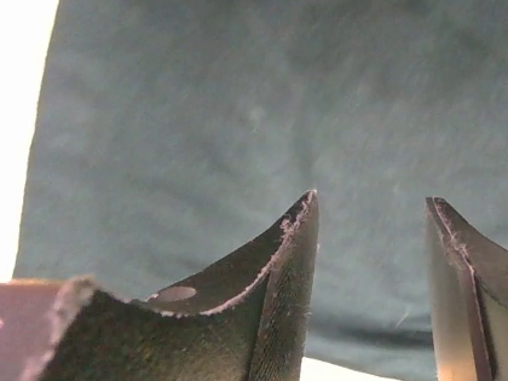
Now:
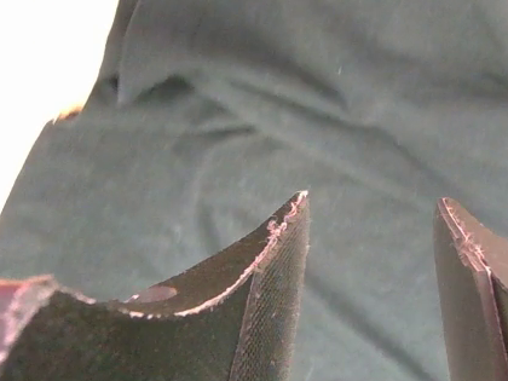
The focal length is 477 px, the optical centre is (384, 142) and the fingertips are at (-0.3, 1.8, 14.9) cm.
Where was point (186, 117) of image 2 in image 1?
out of view
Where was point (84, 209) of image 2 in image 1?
[136, 71]
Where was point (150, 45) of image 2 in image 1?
out of view
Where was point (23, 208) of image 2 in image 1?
[66, 60]
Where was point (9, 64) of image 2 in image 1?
out of view
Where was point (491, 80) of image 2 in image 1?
out of view
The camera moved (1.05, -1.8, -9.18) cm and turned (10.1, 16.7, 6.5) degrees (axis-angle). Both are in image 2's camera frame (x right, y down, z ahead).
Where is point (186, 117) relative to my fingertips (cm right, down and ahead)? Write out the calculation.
Match in image 1: out of view, so can't triangulate
Estimated depth ≈ 21.6 cm
Right of the camera = (x - centre x) × depth / focal length = (186 - 384) × 21.6 / 477 = -9.0 cm
Down from the camera = (y - centre y) × depth / focal length = (117 - 142) × 21.6 / 477 = -1.1 cm
From the fingertips = (right, down, depth) - fingertips = (-9.0, -1.1, 21.6) - (-0.3, 1.8, 14.9) = (-8.7, -2.9, 6.7) cm
Between the fingers? no
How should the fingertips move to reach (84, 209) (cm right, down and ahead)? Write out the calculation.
Match in image 1: (136, 71)
Lens distortion: small
With the camera's turn undone = (136, 71) rotated by (-10.1, -16.7, -6.5) degrees = (-80, 194)
Disparity in x = -80 - 84 = -164 px
Pixels from centre = -80 - 384 = -464 px
Depth = (focal length × move right - pixels from centre × move ahead) / disparity = (477 × 1.05 - (-464) × (-9.18)) / (-164) = (500.85 - 4259.52) / (-164) = -3758.67 / (-164) = 22.9 cm
Right of the camera ≈ -14.6 cm
Down from the camera ≈ 3.3 cm
From the fingertips = (right, down, depth) - fingertips = (-14.6, 3.3, 22.9) - (-0.3, 1.8, 14.9) = (-14.3, 1.5, 8.0) cm
Between the fingers? no
